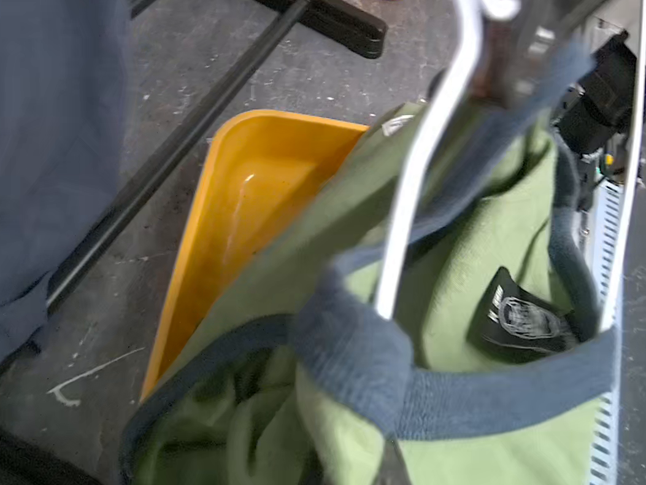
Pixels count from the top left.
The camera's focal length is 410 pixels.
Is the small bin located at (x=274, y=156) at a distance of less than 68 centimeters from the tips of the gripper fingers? yes
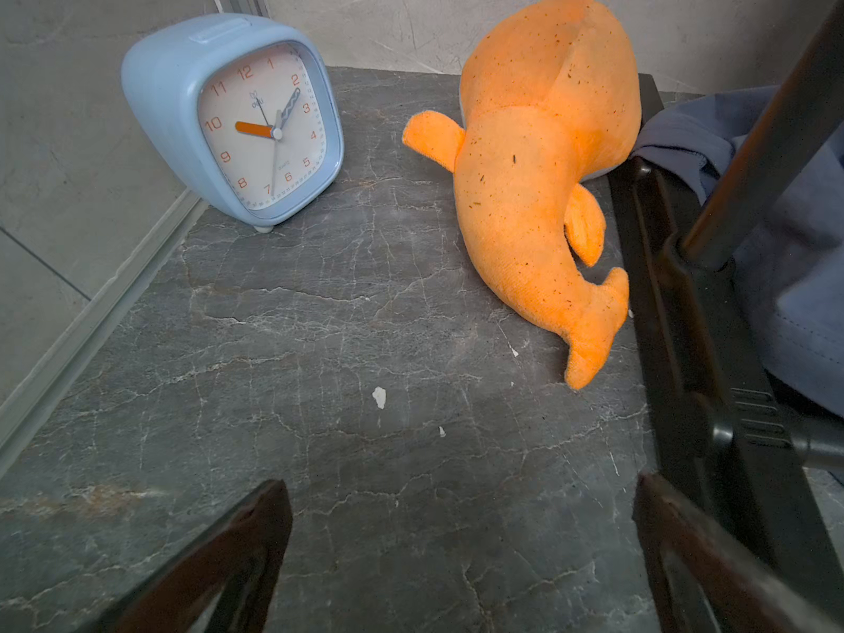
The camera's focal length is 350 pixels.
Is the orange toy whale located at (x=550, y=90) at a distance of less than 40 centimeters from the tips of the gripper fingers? yes
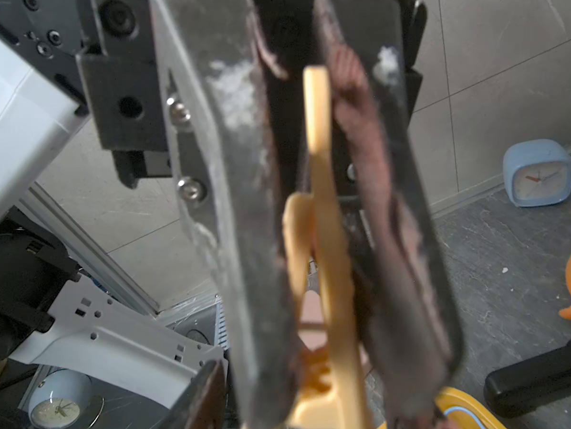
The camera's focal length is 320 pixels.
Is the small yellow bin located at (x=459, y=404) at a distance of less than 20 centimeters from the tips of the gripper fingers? no
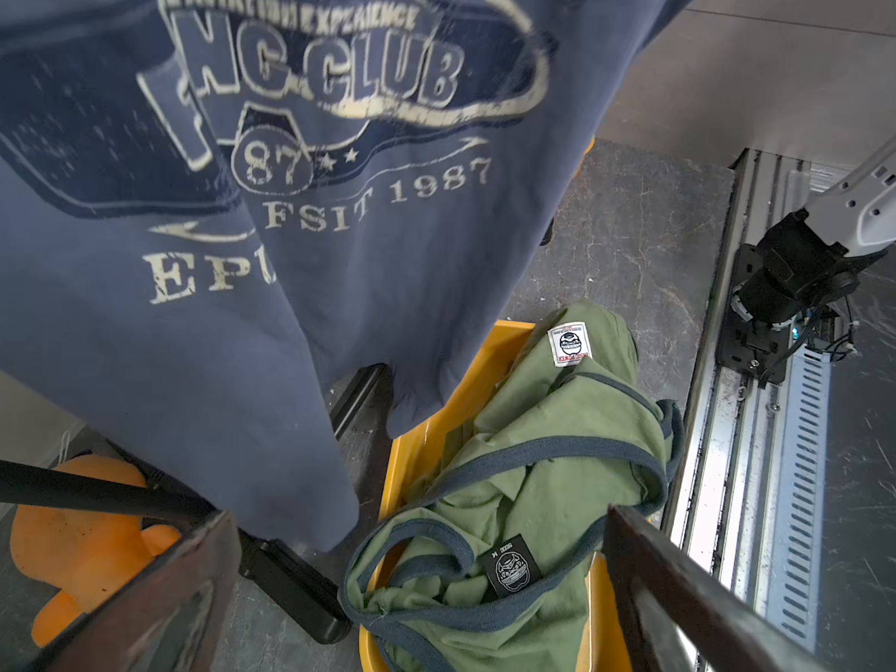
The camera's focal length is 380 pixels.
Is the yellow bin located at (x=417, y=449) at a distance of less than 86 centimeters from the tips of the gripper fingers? yes
